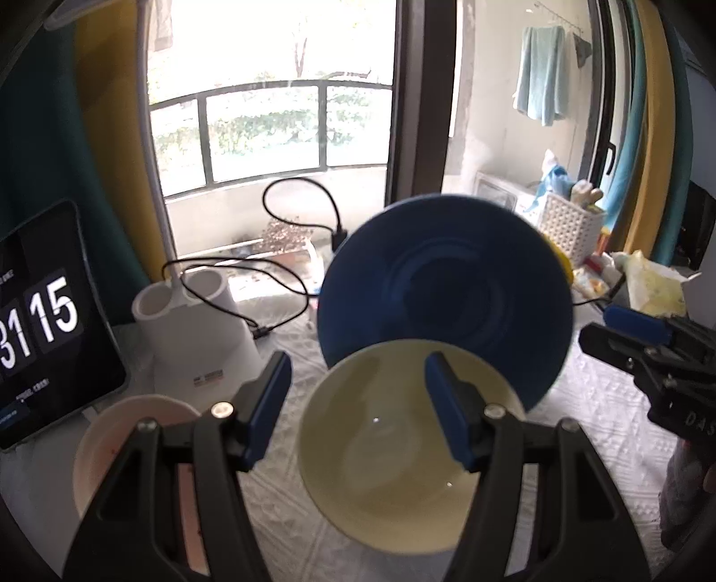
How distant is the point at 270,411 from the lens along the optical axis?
84mm

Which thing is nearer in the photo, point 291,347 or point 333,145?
point 291,347

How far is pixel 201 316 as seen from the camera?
0.19 meters

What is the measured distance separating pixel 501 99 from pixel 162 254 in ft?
8.30

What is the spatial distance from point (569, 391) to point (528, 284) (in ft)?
0.49

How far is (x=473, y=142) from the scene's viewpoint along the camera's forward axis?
1.86m

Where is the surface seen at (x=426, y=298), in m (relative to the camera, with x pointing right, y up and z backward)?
(0.058, -0.007, -0.220)

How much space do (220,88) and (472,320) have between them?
68.67 inches

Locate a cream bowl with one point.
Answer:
(394, 452)

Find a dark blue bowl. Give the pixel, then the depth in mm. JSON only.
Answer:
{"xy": [448, 291], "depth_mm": 214}

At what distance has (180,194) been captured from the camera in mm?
1390

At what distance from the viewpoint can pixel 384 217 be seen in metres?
0.15

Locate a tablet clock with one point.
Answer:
(40,340)

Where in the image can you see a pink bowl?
(112, 452)

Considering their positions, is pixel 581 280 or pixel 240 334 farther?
pixel 581 280

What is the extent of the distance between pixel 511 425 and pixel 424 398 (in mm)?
93

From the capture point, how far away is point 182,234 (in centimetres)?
149.4

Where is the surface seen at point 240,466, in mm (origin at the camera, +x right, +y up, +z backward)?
(-33, -50, -61)

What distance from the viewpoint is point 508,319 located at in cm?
18.3

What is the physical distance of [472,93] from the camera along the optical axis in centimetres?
158.8

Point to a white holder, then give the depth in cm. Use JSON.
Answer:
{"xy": [197, 327], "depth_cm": 18.7}

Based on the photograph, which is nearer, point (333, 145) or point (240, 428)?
point (240, 428)
